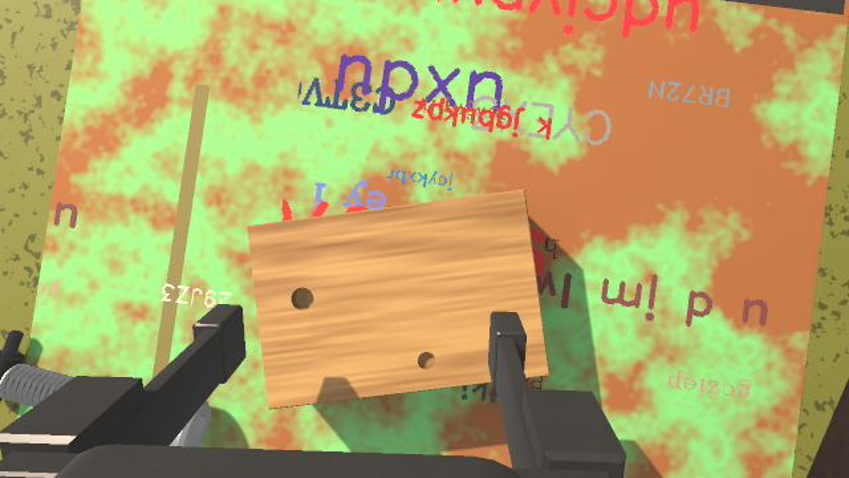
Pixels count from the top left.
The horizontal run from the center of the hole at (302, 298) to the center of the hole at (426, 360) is 2.1 inches.
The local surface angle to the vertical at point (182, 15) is 90°.
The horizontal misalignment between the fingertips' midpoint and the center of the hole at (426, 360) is 0.9 inches.
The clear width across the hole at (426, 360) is 0.3 inches.
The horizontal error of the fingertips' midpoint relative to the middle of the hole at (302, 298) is 1.2 inches.
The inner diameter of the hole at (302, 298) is 0.3 inches.
